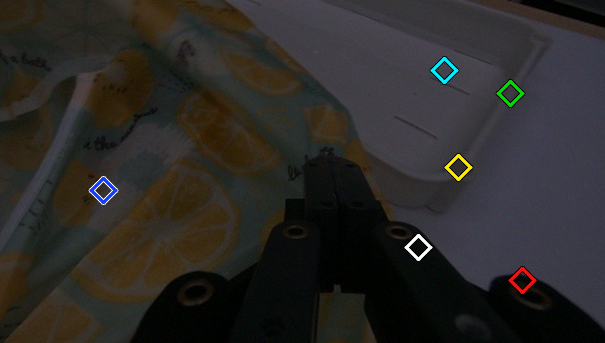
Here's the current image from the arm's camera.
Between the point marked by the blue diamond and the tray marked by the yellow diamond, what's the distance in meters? Roughly 0.189 m.
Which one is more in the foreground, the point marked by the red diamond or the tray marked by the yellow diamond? The point marked by the red diamond.
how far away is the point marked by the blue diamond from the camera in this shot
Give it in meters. Roughly 0.164 m.
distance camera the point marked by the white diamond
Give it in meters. Roughly 0.067 m.
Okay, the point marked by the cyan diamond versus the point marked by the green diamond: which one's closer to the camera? The point marked by the green diamond.
